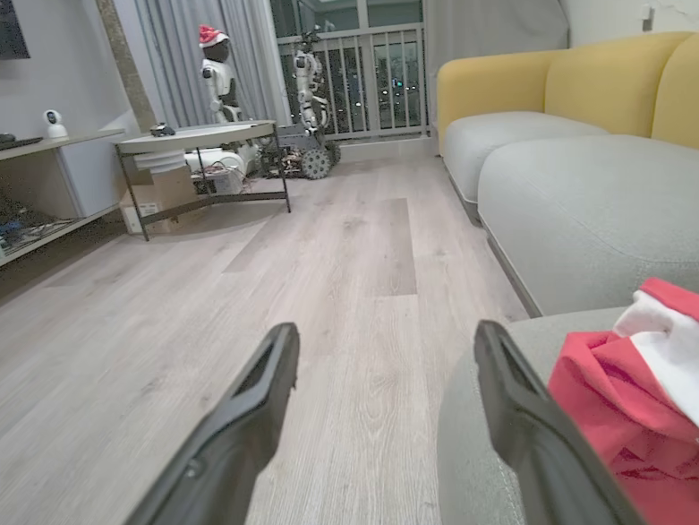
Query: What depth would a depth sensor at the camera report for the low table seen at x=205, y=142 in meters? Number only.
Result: 2.05
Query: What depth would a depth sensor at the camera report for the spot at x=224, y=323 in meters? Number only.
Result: 1.35
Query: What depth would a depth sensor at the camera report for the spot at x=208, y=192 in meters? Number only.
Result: 2.74
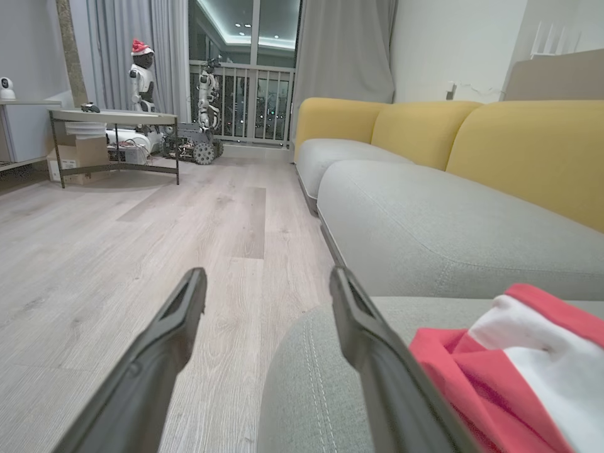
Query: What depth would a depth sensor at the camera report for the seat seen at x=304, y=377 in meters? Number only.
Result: 0.29
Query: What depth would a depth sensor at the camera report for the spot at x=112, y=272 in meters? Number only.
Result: 1.01
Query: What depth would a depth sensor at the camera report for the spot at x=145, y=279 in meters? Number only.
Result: 1.00
